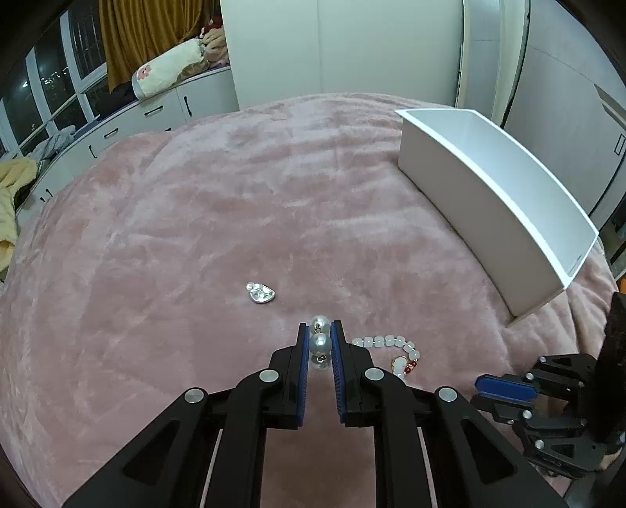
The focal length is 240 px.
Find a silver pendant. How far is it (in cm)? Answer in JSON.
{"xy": [259, 293], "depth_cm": 22.6}
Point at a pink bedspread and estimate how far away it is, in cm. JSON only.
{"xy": [127, 306], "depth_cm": 20.7}
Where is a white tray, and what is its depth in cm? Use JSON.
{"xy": [459, 156], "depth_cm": 20.0}
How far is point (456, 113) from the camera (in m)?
0.278
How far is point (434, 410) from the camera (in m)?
0.062
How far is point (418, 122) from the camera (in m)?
0.238
